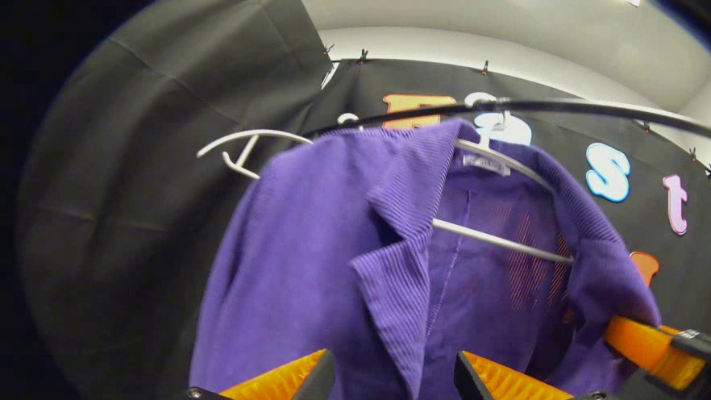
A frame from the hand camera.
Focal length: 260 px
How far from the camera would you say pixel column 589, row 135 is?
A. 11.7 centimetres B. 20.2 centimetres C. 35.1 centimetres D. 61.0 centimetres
D
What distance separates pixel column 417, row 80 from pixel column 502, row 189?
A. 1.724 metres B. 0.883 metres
B
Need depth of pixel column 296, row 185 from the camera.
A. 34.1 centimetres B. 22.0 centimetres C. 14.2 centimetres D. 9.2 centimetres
B
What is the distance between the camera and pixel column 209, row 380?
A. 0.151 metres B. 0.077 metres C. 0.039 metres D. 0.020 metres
A
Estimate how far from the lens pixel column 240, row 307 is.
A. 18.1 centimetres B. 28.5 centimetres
A
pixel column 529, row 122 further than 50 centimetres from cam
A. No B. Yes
B
